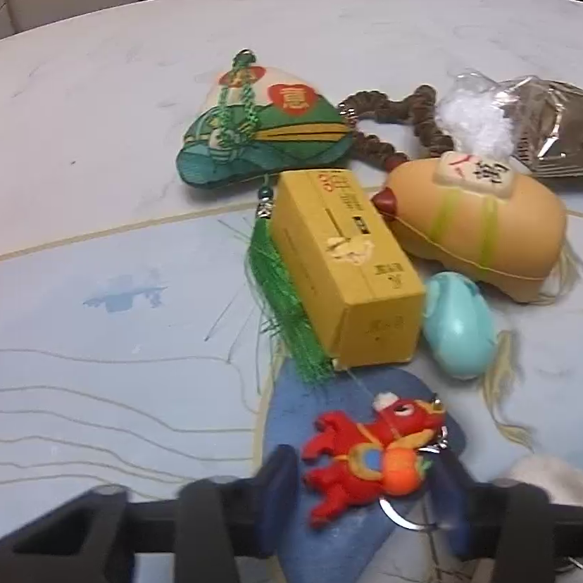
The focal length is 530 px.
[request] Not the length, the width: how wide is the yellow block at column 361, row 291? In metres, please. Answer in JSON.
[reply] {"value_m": 0.039}
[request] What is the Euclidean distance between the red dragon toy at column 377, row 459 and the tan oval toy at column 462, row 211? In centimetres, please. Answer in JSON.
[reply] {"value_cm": 9.2}
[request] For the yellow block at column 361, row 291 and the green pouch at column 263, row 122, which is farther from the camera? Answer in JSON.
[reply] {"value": "green pouch"}
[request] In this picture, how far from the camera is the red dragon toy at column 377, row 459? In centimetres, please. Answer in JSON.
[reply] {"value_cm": 15.8}
